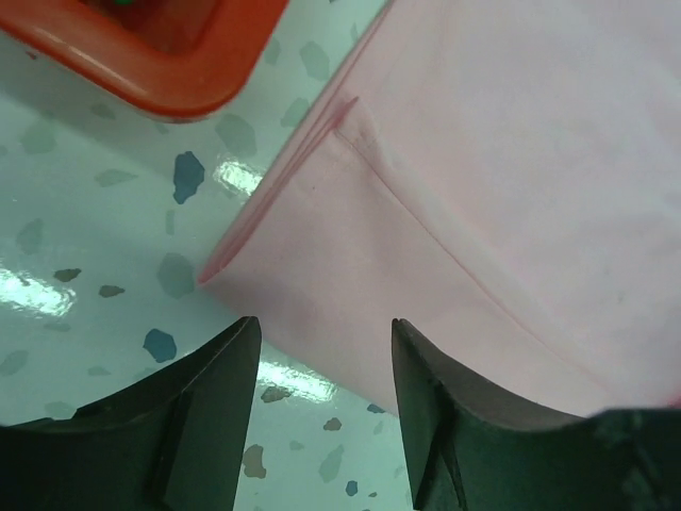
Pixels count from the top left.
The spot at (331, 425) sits 0.218 meters from the camera.
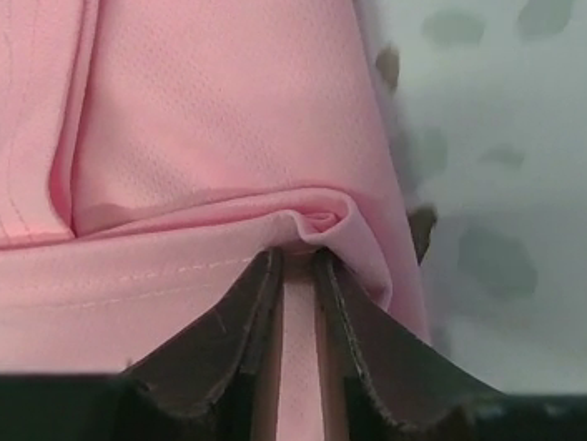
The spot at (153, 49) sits 0.147 meters from the camera.
